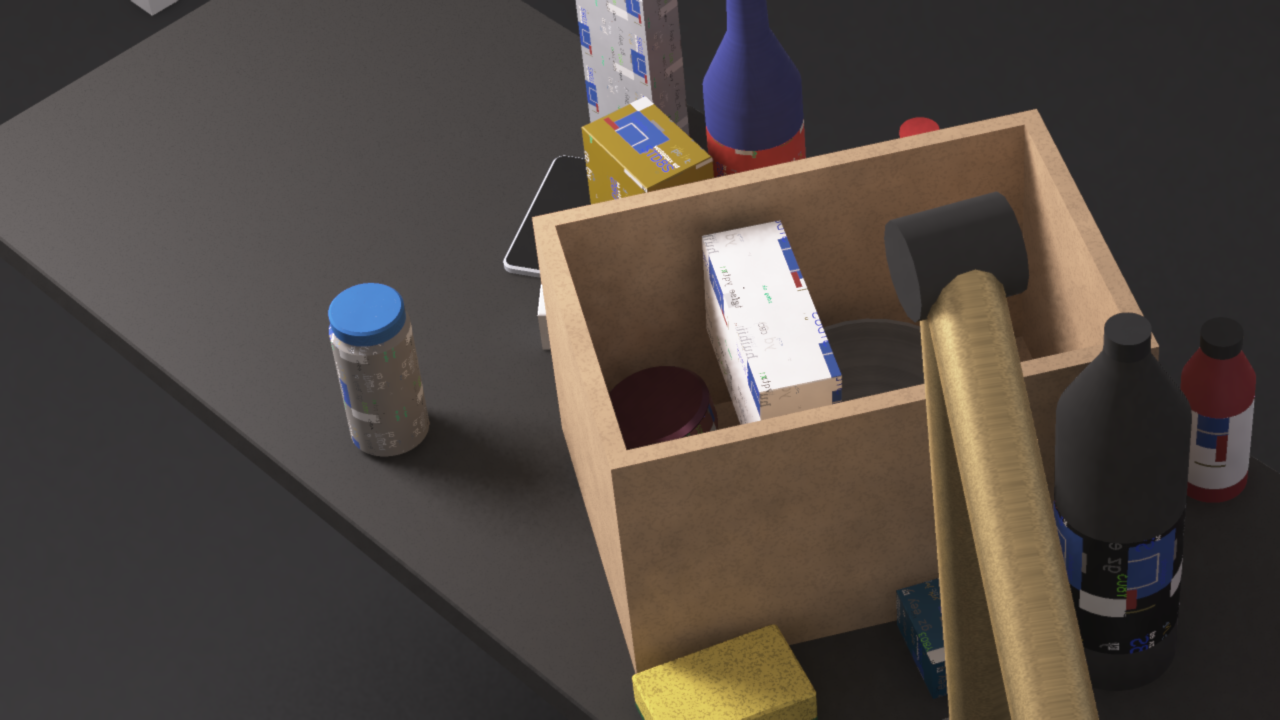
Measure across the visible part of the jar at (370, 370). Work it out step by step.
Actual size: about 6.0 cm
Edge pixels: (338, 377), (417, 361)
Apparent size = sqrt((417 - 338)^2 + (377 - 361)^2) = 81 px
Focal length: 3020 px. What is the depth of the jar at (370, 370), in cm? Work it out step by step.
Depth = focal length * actual size / apparent size = 3020 * 6.0 / 81 = 223.7 cm
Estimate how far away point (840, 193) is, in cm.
221.1
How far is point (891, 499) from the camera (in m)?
2.079
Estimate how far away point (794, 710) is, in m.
2.087
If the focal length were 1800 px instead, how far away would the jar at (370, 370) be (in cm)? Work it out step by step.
Depth = focal length * actual size / apparent size = 1800 * 6.0 / 81 = 133.3 cm
